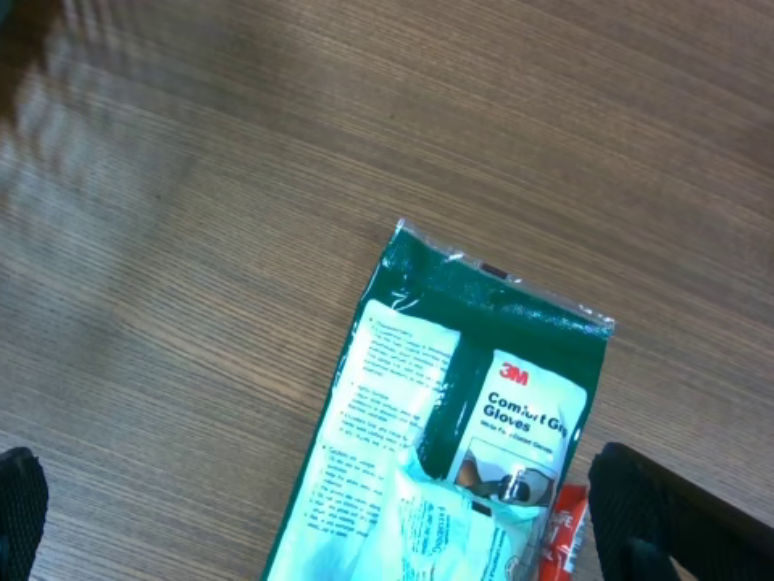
**Where's the red packet relative to you, gripper frame, all three ways? (Unit: centimeters)**
Go 12.2 cm right, 14.4 cm down and 10.8 cm forward.

